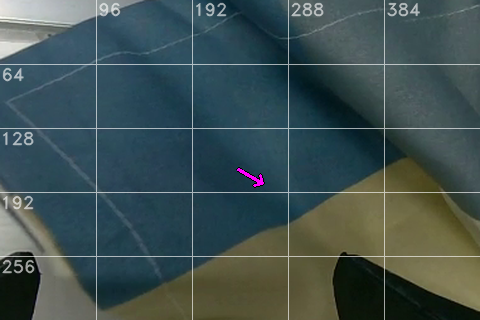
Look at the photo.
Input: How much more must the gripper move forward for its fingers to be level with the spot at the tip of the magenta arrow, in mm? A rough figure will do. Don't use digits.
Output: Sixty-two millimetres.
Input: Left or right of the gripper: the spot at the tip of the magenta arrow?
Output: Right.
